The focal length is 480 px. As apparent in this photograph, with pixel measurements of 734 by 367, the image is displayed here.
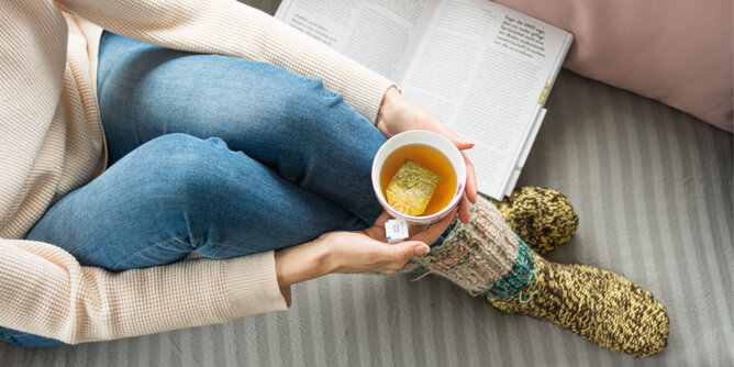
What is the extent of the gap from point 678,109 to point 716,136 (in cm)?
10

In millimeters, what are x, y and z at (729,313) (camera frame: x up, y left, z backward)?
(-256, -712, -946)

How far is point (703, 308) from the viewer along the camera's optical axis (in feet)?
3.13

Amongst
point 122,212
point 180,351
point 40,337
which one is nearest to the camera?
point 122,212

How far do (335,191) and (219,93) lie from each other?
0.22m

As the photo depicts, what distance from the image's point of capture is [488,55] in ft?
3.29

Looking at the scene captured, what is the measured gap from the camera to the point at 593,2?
0.88m

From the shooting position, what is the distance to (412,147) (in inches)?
23.4

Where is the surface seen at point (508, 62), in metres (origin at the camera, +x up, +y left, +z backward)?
(0.25, -0.29, -1.00)

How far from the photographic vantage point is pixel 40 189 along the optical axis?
656 millimetres

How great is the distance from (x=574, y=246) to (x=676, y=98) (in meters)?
0.37

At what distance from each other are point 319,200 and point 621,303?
635 mm

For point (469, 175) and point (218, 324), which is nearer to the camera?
point (469, 175)

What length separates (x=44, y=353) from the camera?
0.91m

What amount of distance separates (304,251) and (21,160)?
14.6 inches

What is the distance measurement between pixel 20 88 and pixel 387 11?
694 millimetres

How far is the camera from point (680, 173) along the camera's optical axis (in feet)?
3.32

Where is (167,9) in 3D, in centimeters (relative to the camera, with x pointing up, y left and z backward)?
(25, 28, -68)

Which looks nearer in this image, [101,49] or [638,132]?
[101,49]

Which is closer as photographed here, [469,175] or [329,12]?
[469,175]

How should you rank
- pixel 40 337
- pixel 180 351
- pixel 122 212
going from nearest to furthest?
1. pixel 122 212
2. pixel 40 337
3. pixel 180 351

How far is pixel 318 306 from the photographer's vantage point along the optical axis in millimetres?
971

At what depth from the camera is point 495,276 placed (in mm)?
817
